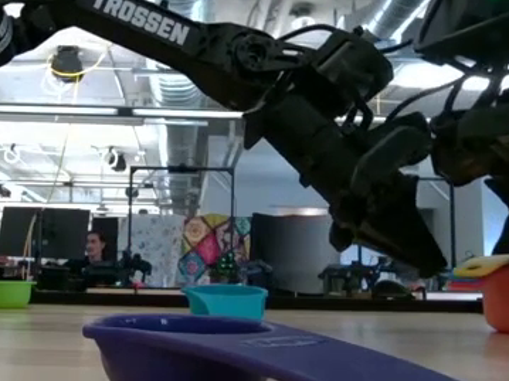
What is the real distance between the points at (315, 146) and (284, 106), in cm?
4.9
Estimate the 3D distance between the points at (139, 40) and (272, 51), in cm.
12.4
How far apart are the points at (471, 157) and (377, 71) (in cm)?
15.6
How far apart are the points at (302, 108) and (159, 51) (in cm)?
14.5
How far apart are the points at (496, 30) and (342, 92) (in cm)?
13.0
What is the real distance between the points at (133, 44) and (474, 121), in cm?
29.9
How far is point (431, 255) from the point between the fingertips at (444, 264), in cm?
1.7
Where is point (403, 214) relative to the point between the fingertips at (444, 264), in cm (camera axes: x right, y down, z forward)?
-3.4, -4.2, 0.1
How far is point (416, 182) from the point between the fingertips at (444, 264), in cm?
7.5
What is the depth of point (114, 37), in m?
0.443
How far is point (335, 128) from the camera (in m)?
0.415
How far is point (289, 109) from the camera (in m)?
0.423
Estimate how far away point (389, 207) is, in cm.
38.9
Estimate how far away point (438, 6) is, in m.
0.348
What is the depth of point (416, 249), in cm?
38.5
